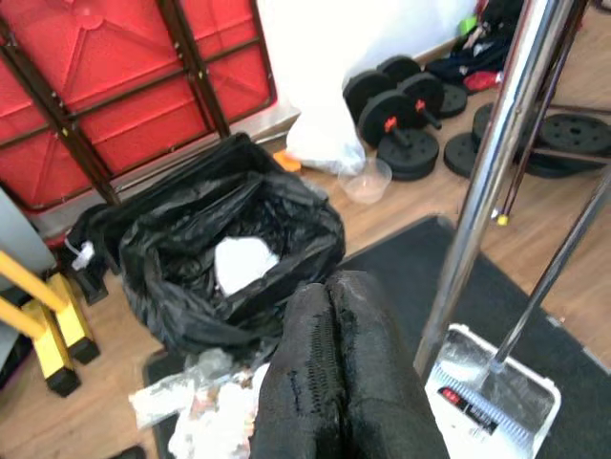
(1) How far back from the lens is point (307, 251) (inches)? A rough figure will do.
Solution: About 33in from the camera.
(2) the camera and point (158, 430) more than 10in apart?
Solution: Yes
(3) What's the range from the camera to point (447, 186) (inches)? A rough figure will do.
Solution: Approximately 45in.
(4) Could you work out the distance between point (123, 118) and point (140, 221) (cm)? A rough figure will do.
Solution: Best guess: 32cm.
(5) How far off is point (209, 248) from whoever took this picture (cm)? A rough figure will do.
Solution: 94cm.
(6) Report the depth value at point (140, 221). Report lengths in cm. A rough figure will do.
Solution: It's 88cm away.
